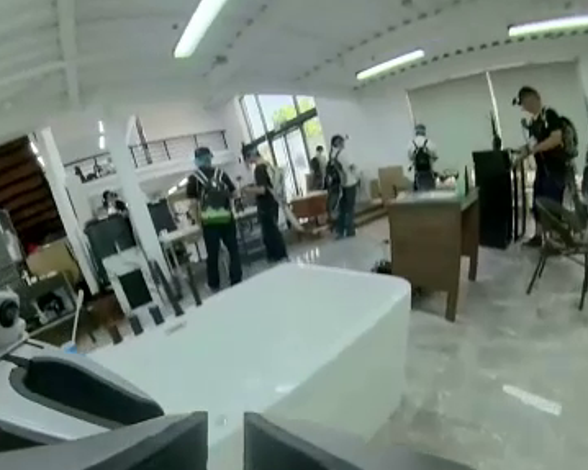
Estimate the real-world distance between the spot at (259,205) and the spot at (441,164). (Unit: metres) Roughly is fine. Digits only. 3.68
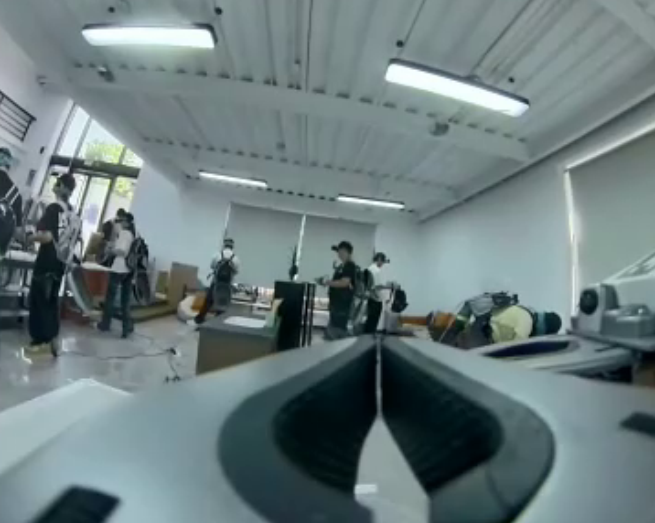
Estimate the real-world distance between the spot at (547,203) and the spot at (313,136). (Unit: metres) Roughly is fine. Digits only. 2.97
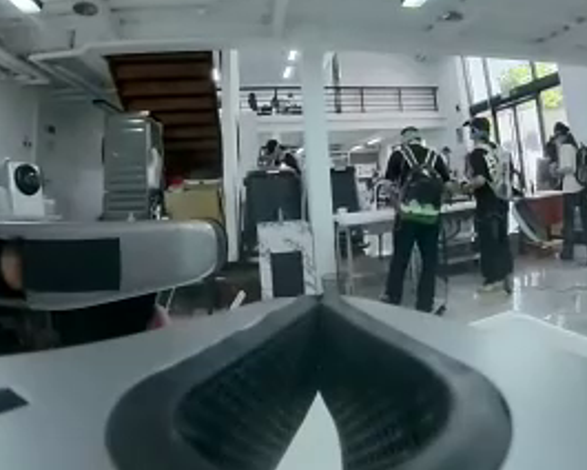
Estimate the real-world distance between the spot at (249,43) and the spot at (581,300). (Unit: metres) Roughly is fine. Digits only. 3.81
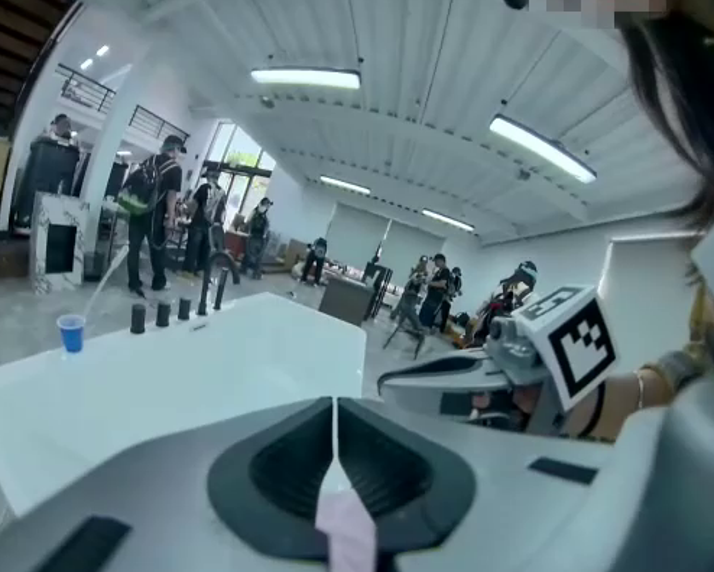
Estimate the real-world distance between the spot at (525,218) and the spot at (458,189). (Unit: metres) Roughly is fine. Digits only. 1.39
